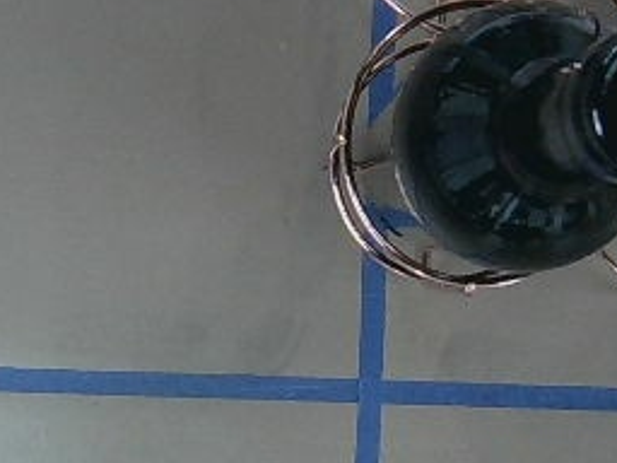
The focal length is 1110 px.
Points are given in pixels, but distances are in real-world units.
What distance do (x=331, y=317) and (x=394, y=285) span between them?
0.029 metres

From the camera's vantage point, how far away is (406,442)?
0.453m

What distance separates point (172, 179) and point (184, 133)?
19 millimetres

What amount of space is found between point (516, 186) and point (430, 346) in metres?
0.191

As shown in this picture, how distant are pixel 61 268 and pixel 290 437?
0.115m

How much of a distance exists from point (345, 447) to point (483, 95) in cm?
20.8

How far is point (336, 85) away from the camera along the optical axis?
457 mm

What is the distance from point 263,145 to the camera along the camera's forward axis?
456 mm

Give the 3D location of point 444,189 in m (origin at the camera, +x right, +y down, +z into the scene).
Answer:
(0.035, -0.011, 0.291)

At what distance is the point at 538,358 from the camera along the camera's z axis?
0.455 metres

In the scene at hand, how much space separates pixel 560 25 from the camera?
0.296m

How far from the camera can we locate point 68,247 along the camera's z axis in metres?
0.452

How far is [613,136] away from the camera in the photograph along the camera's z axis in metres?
0.204

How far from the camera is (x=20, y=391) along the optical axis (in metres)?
0.449

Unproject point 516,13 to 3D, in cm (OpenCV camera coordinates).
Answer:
(5.4, -5.7, 29.9)

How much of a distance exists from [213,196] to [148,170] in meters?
0.028

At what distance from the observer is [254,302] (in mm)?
453

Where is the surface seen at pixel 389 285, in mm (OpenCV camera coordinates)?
(33, 22, 455)
